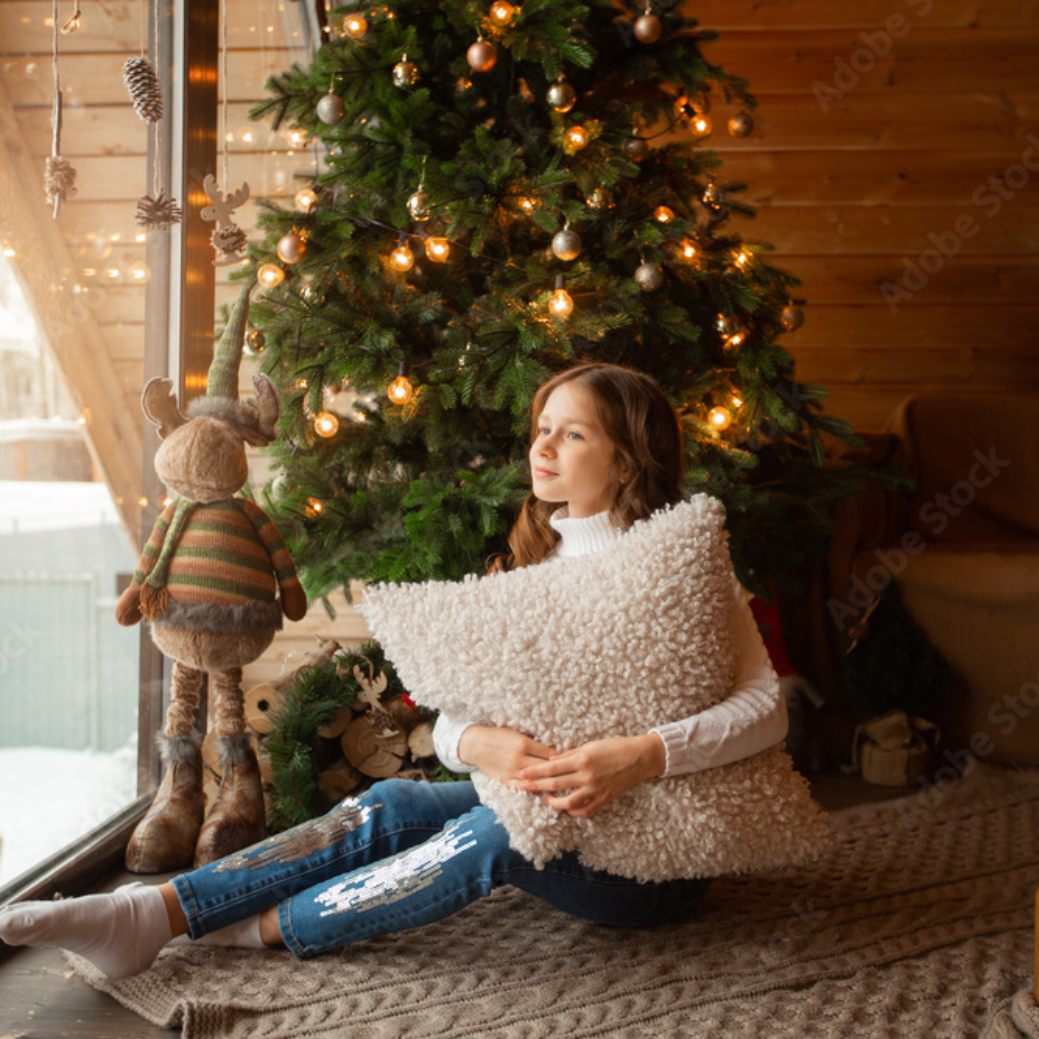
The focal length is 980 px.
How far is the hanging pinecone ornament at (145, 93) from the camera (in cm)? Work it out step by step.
Opposite edges: (136, 56), (149, 123)
True size ≈ 9.5 cm
Apparent size = sqrt((149 - 136)^2 + (123 - 56)^2) = 68 px
Depth = focal length * true size / apparent size = 980 * 9.5 / 68 = 136.9 cm
